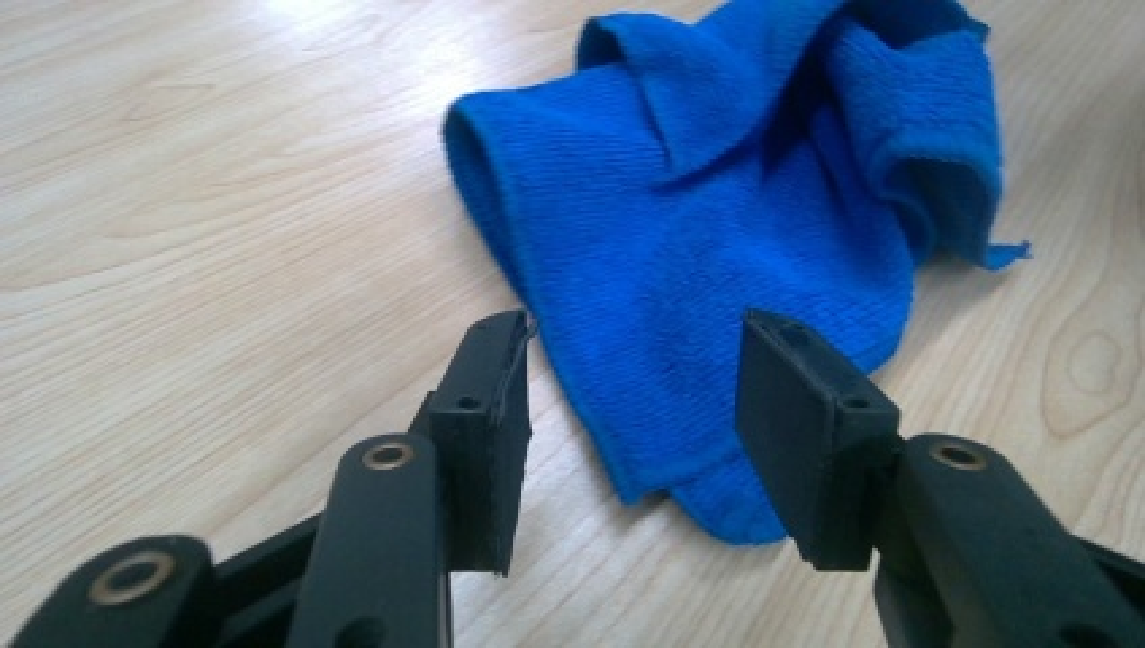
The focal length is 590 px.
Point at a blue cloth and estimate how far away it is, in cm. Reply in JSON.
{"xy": [752, 163], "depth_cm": 18.0}
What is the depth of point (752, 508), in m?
0.133
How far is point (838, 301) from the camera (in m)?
0.152
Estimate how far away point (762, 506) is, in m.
0.133
